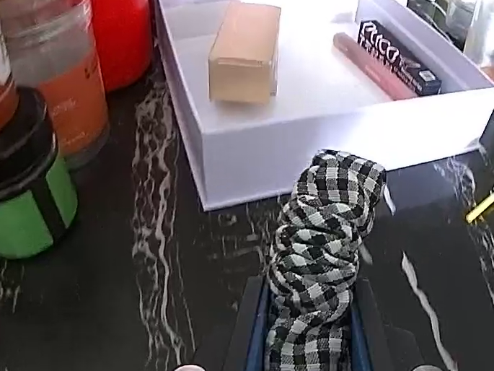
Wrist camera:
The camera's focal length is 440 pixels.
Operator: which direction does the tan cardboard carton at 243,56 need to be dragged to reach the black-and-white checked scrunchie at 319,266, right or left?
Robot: right
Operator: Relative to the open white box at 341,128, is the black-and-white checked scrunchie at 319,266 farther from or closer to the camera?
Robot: closer
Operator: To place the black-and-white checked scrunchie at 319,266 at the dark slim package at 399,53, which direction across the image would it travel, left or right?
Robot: right
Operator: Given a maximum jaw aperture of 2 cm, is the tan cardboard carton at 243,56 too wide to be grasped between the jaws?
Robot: yes
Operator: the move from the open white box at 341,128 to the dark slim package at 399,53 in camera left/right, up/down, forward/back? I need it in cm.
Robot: right: 6.3 cm, then up: 8.2 cm, then forward: 11.2 cm
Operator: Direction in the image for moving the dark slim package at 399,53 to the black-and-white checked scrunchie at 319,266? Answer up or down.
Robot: down
